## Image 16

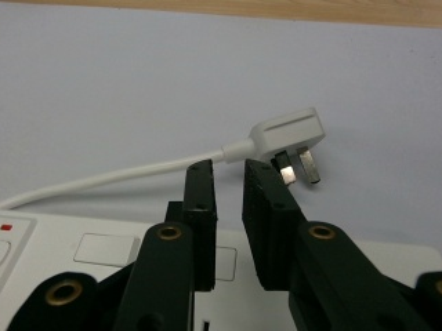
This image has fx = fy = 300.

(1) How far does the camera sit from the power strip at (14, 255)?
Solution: 13.5 cm
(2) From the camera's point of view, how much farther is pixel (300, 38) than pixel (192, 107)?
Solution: 3.7 cm
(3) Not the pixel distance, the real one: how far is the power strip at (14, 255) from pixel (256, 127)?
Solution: 13.3 cm
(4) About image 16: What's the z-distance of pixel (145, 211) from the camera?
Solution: 17.2 cm
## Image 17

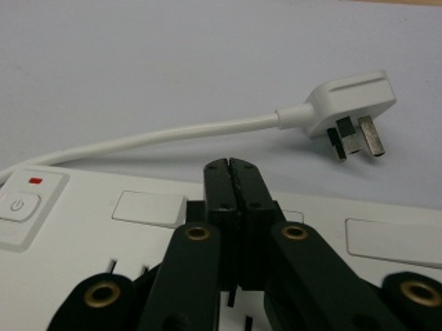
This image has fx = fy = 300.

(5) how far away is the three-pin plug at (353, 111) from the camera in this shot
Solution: 14.1 cm
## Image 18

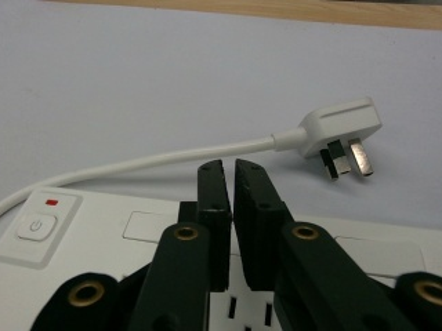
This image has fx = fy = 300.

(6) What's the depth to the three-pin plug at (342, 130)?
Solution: 15.1 cm
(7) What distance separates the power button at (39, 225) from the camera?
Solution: 13.5 cm
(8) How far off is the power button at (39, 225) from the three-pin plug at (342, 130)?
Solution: 15.2 cm
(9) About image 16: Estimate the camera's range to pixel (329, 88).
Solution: 21.7 cm
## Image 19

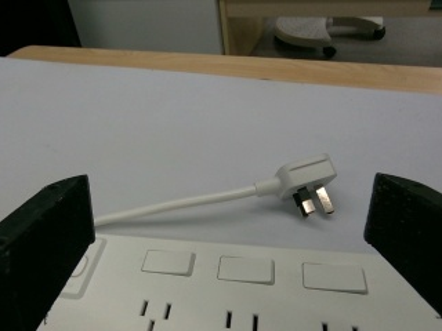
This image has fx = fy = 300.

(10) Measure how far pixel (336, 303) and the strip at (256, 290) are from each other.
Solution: 3.8 cm
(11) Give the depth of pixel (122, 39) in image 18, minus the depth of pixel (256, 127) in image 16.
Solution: 15.2 cm
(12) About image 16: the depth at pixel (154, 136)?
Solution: 20.9 cm
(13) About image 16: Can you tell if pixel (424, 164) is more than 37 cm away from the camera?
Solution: no
